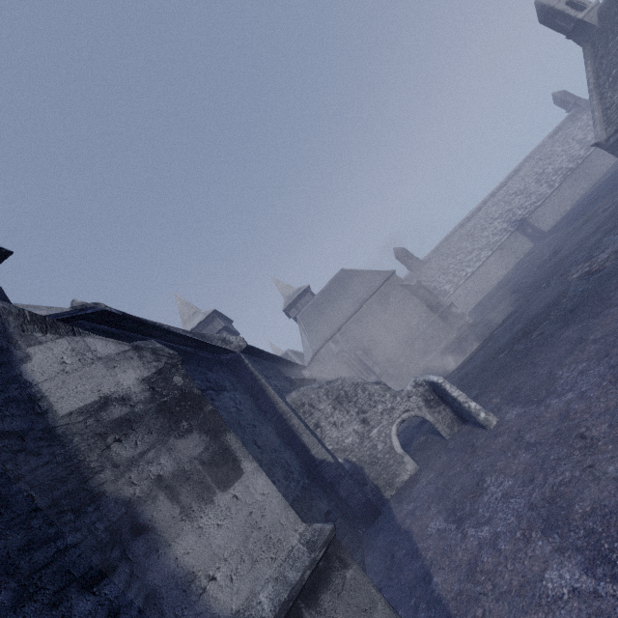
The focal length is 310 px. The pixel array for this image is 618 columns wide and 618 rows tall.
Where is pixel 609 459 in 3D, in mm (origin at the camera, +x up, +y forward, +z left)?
(-2128, 4379, -4263)

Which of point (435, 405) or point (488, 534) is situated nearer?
point (488, 534)

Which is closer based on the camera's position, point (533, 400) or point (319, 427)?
point (533, 400)

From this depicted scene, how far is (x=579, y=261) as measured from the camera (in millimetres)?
14250

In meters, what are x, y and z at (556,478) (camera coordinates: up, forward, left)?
(-2.68, 4.89, -3.92)

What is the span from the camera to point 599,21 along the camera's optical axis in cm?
2058

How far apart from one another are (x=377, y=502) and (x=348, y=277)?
22582 millimetres

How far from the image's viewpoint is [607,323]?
7500mm

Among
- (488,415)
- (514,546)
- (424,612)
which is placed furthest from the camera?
(488,415)

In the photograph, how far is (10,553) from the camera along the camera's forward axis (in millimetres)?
1842

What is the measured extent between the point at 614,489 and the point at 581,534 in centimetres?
73

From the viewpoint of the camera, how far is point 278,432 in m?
10.2

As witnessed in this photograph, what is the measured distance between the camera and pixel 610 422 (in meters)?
4.91

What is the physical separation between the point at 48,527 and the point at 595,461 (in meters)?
6.52

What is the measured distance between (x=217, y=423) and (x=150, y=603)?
4.96 feet

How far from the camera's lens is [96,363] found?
3.31 metres

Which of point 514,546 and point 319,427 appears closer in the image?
point 514,546

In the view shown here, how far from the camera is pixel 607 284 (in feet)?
31.0

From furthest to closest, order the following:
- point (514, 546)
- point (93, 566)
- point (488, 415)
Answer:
point (488, 415)
point (514, 546)
point (93, 566)

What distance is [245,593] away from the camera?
2570 millimetres

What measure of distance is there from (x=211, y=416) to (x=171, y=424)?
0.43 m

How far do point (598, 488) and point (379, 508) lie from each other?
22.6 feet

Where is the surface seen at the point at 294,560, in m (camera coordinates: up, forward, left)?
(-2.31, 2.84, 0.14)
